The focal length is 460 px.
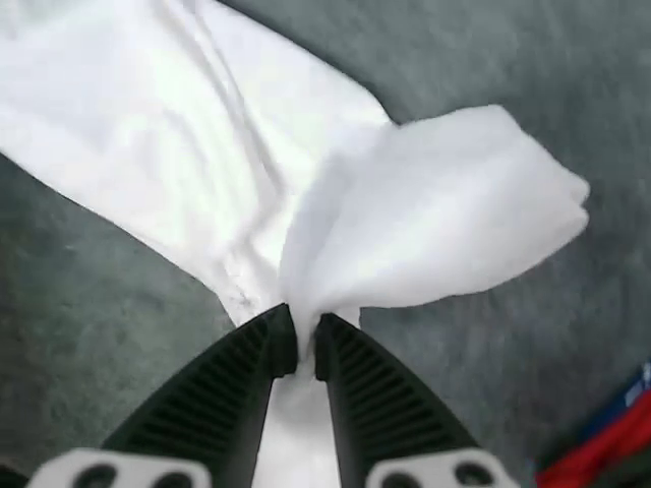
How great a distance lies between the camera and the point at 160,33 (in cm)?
22.0

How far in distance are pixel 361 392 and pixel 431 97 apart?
0.588 ft

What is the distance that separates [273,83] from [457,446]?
0.620 ft

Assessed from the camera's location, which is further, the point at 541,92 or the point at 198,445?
the point at 541,92

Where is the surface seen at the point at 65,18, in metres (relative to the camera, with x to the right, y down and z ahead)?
(-0.121, -0.105, 0.220)

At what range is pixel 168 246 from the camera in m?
0.23

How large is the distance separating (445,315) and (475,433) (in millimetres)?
78

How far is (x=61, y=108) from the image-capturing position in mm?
226

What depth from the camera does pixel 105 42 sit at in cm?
22.2

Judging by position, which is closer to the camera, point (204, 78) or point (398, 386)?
point (398, 386)

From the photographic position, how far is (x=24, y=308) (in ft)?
0.82

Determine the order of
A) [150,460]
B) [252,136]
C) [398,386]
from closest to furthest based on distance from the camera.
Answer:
[150,460] → [398,386] → [252,136]

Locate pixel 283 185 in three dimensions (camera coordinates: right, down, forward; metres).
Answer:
(-0.018, -0.025, 0.218)

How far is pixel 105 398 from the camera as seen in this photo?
10.25 inches

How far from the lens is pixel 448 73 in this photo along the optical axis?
23.3cm

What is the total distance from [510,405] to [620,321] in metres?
0.08

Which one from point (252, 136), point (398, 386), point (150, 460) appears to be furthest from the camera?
point (252, 136)

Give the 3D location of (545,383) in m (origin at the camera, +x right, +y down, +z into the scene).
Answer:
(0.131, 0.084, 0.270)

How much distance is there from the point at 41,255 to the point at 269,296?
12.5 centimetres

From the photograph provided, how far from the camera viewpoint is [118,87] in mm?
225

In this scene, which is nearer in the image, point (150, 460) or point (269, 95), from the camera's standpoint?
point (150, 460)

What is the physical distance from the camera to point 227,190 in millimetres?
217

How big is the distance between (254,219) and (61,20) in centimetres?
13.2
